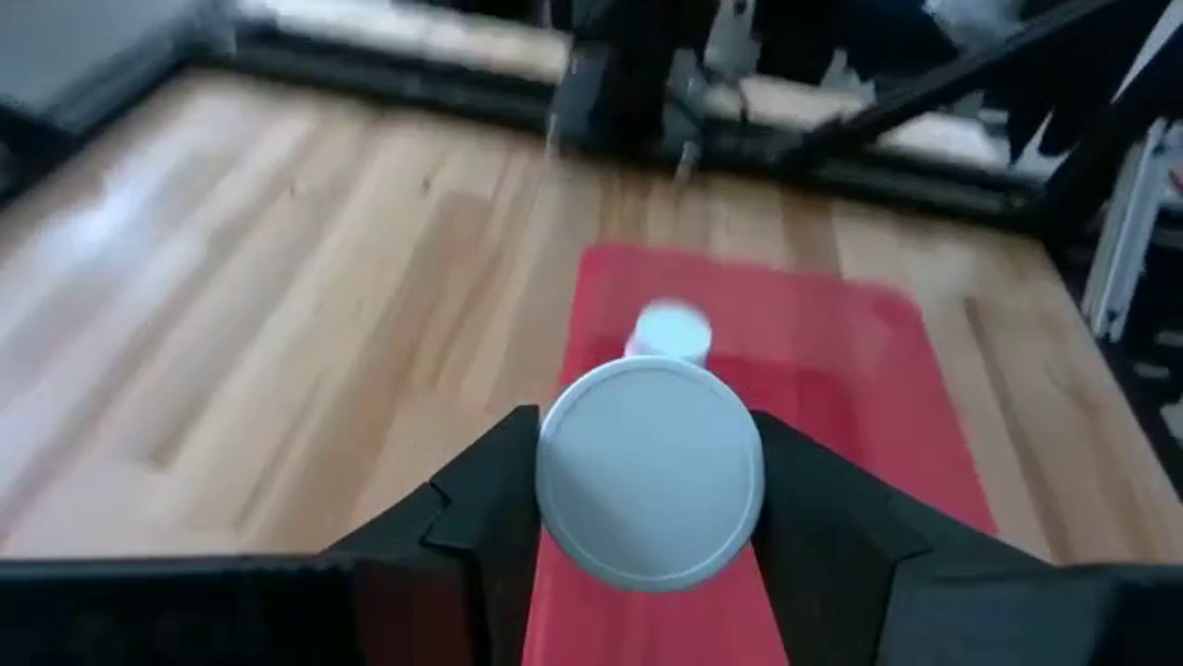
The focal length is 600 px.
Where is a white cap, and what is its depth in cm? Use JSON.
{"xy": [651, 459], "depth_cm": 9.0}
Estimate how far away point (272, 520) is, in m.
0.273
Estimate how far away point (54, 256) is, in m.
0.351
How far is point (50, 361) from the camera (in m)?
0.308
